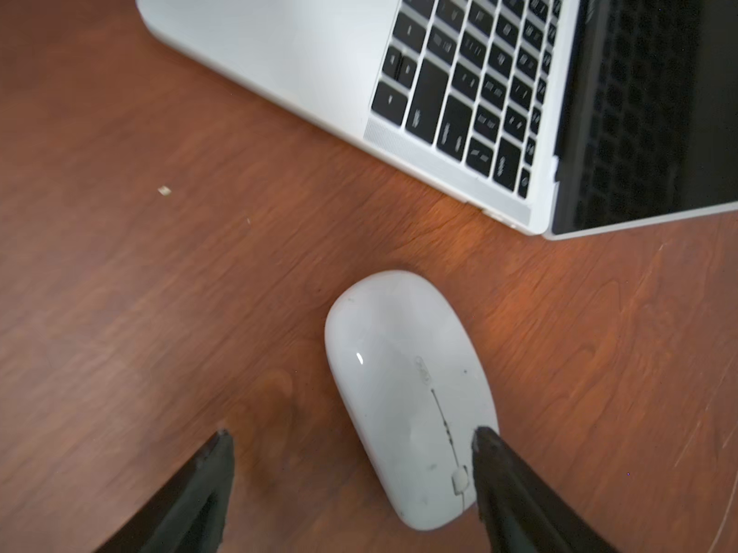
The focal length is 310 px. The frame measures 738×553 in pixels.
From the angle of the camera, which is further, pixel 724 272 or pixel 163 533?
pixel 724 272

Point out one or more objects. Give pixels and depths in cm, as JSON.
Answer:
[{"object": "reddish wooden tabletop", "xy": [72, 288], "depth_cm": 10.3}, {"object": "thin silver laptop", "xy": [264, 43], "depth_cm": 12.8}, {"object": "white oval mouse", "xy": [398, 359], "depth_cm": 12.6}]

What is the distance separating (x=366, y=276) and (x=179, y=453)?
9.8 centimetres

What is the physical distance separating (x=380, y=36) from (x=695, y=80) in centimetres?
14.4

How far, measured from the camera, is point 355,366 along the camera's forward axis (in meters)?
0.122

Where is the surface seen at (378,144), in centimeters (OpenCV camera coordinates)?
(0.4, -5.9, 14.7)

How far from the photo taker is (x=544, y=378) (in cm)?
19.0

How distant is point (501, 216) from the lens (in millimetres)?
178

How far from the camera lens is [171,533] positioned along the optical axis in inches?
2.54

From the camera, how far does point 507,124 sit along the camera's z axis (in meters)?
0.181

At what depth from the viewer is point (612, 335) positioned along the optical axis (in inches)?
8.65

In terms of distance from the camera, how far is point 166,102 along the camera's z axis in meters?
0.118

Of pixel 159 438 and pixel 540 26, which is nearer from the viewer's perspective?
pixel 159 438

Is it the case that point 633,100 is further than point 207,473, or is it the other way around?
point 633,100

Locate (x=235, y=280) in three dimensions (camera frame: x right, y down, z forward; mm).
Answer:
(-55, 1, 124)

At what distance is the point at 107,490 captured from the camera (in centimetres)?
10.4

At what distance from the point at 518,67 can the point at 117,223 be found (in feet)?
0.726

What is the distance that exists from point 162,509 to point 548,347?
0.656ft
